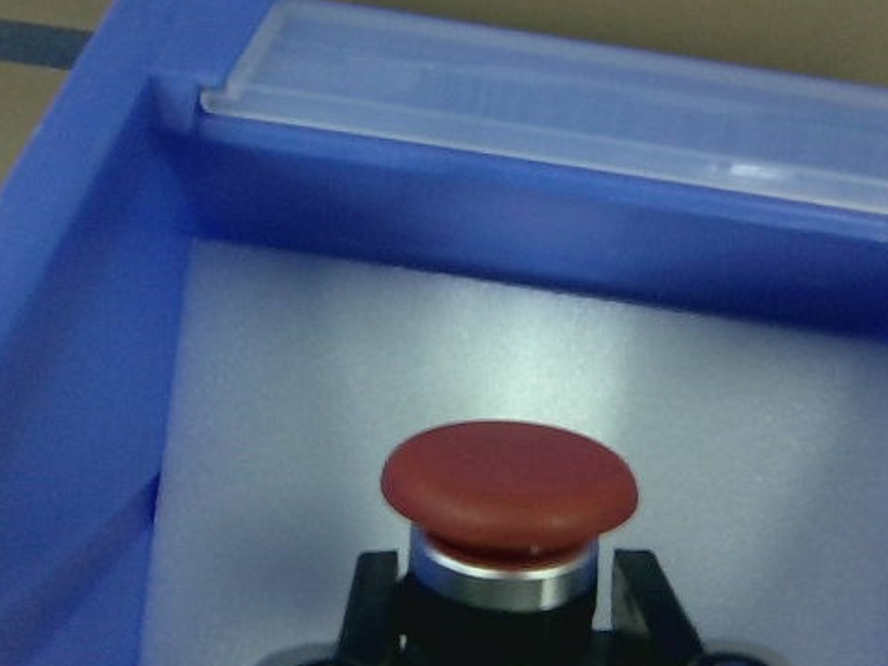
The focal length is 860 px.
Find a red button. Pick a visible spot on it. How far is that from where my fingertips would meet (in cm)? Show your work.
Where the fingertips would meet: at (505, 603), depth ≈ 16.0 cm
Red button: at (505, 493), depth ≈ 12.9 cm
Ahead = object depth − fingertip depth = 12.9 − 16.0 = -3.1 cm
Right of the fingertips ≈ -0.2 cm
Down from the fingertips ≈ -2.8 cm
Distance = √(ahead² + right² + down²) = √((-3.1)² + (-0.2)² + (-2.8)²) = 4.2 cm
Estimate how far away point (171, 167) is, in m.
0.16
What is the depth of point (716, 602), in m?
0.19
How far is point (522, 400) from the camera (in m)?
0.19
